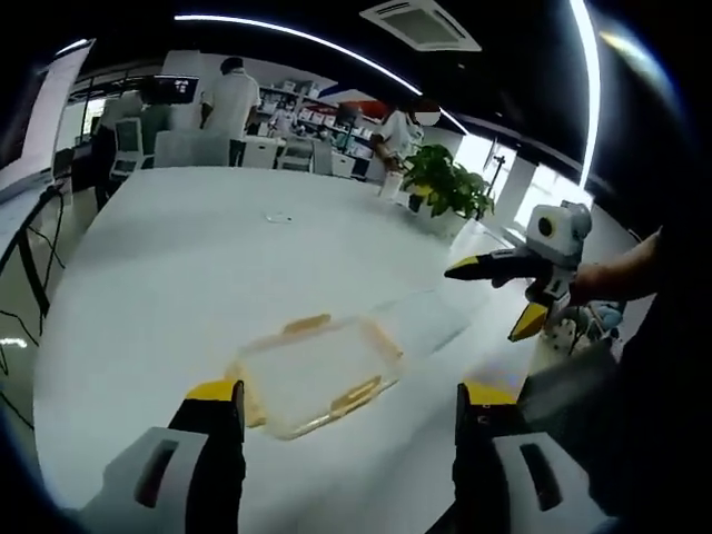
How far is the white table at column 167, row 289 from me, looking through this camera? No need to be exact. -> Somewhere near 25 centimeters.
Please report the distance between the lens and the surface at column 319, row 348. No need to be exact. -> Somewhere near 27 centimeters.
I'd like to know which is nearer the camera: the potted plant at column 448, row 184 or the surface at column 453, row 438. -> The closer one is the surface at column 453, row 438.
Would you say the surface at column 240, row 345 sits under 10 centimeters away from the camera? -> No
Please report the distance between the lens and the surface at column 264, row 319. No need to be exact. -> It's 27 centimeters away.
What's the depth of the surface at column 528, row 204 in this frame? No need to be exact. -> The surface at column 528, row 204 sits about 416 centimeters away.
